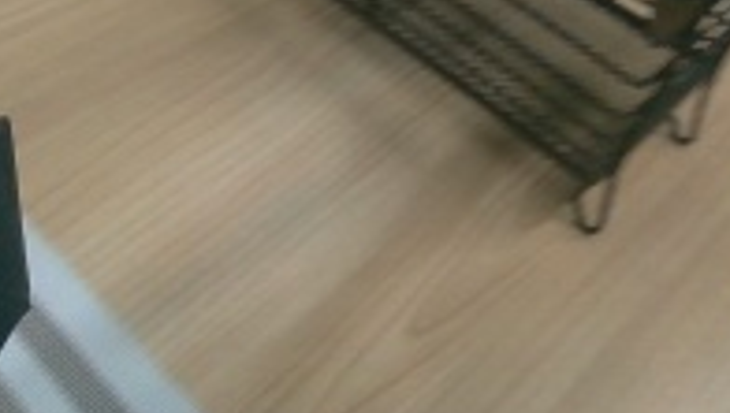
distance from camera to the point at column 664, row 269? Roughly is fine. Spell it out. twenty-nine centimetres
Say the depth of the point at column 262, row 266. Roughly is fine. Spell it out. twenty-eight centimetres
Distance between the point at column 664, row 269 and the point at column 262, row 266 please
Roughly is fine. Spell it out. fourteen centimetres
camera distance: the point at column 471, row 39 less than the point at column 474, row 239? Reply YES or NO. NO
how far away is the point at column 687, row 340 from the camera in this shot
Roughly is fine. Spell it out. twenty-eight centimetres
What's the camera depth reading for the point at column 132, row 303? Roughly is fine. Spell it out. twenty-six centimetres
